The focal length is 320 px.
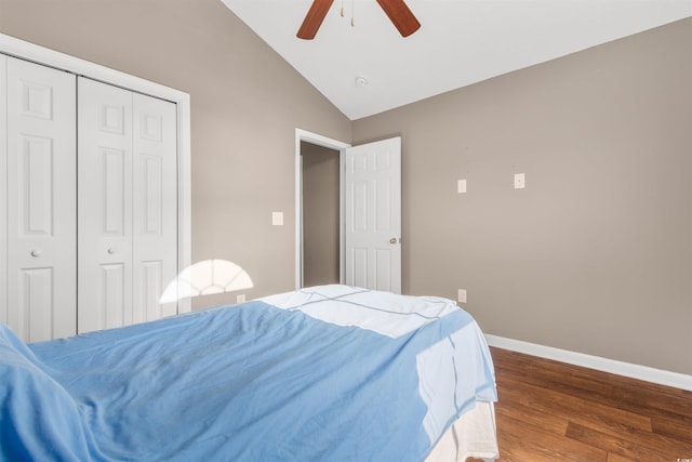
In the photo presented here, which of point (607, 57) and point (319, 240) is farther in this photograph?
point (319, 240)

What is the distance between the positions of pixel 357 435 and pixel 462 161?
2.78 meters

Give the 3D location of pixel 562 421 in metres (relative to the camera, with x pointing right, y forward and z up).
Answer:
(1.16, 1.71, -1.02)

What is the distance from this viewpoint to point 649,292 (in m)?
2.19

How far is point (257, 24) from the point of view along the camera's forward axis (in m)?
2.82

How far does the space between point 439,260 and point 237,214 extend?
1.98 meters

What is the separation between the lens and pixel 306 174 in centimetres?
457

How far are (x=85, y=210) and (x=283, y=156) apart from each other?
1.65 metres

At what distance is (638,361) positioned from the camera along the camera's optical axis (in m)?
2.22

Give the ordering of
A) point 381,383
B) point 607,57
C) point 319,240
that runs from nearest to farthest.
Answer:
1. point 381,383
2. point 607,57
3. point 319,240

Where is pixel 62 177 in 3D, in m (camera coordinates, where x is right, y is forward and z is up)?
(-1.74, 1.95, 0.32)

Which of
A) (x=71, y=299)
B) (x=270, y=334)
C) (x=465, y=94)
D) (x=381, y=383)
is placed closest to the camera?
(x=381, y=383)

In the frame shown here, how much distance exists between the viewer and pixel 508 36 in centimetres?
246

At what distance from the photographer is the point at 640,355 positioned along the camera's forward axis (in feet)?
7.27

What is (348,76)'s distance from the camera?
3207 mm

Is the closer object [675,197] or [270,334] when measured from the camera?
[270,334]

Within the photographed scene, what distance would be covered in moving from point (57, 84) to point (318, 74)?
2104 mm

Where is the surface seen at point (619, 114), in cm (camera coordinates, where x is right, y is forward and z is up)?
(197, 230, 84)

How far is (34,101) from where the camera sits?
186 cm

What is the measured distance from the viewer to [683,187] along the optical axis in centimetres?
208

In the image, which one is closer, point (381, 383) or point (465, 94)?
point (381, 383)

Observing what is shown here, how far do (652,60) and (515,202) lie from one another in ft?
4.14

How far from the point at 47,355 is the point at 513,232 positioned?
2972 mm
